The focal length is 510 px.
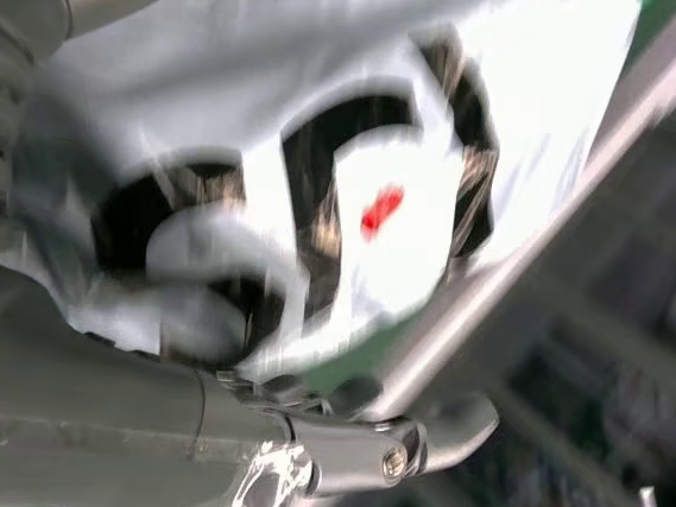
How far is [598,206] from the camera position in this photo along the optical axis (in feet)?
8.083

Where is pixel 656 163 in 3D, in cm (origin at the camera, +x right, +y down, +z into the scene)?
(153.3, -43.5, 240.3)

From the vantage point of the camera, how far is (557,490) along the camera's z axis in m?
2.159

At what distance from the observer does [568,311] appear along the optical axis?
2346 millimetres

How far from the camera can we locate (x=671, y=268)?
7.454ft

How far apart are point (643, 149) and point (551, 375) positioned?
1194 millimetres

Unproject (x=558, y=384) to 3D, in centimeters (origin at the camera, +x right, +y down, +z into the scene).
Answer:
(105.6, 62.4, 237.5)

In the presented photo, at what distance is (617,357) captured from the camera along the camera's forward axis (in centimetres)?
219.9

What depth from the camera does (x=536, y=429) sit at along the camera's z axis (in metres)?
2.258

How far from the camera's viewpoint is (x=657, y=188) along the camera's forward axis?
2.381 m

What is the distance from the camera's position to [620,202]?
2.425 metres

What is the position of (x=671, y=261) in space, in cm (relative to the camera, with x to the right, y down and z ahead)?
(153.7, 3.8, 227.9)

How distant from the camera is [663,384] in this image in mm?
2068
